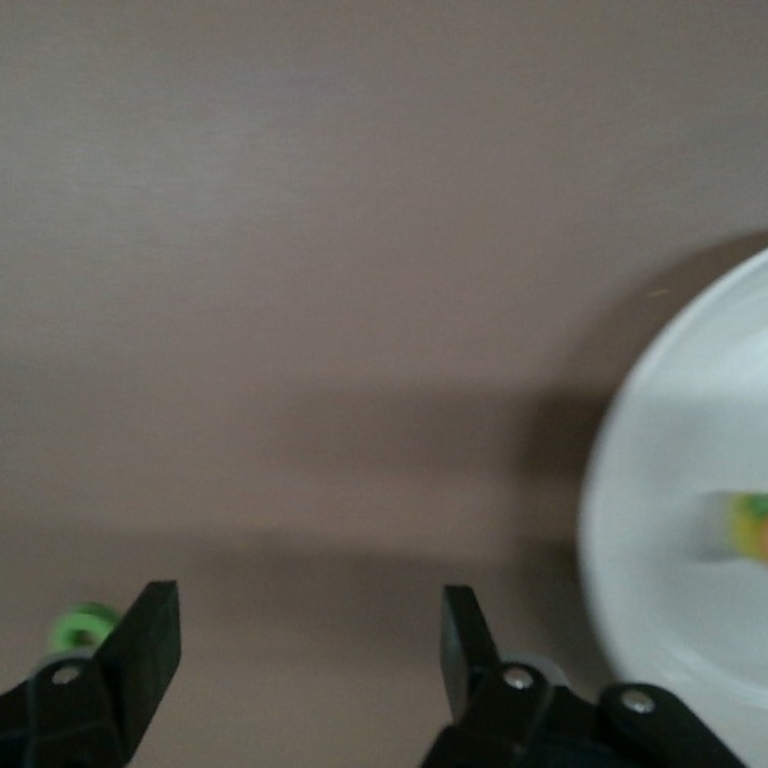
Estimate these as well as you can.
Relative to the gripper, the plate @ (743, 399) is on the right.
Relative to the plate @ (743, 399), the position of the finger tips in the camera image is lower.
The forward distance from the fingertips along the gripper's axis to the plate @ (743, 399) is 5 cm.
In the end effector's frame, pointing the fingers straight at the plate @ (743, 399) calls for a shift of 15 cm to the right and 5 cm up.
